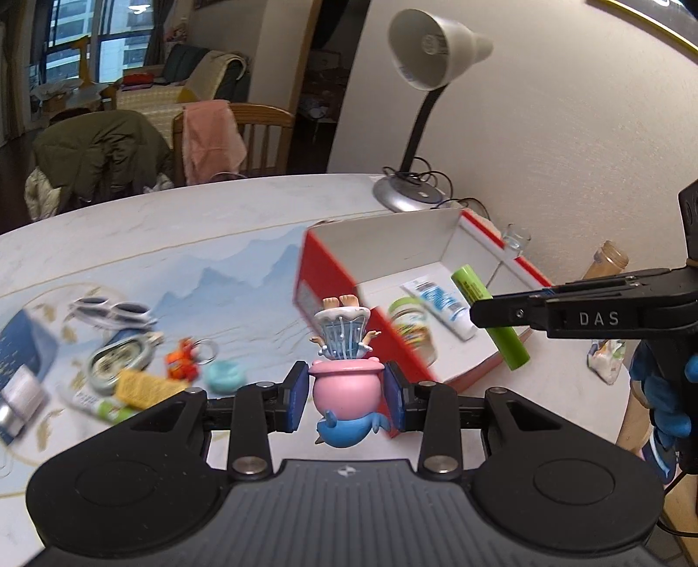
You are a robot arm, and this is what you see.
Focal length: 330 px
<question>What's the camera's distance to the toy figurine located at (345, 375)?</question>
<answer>Approx. 0.131 m.</answer>
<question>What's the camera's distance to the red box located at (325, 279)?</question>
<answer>Approx. 0.336 m.</answer>
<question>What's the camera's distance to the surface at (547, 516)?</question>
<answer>Approx. 0.039 m.</answer>
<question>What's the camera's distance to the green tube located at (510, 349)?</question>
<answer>Approx. 0.191 m.</answer>
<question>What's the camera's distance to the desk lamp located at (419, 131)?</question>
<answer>Approx. 0.645 m.</answer>
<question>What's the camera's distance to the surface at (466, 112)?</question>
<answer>Approx. 0.755 m.</answer>
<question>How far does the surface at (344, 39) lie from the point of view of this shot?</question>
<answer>Approx. 3.761 m.</answer>
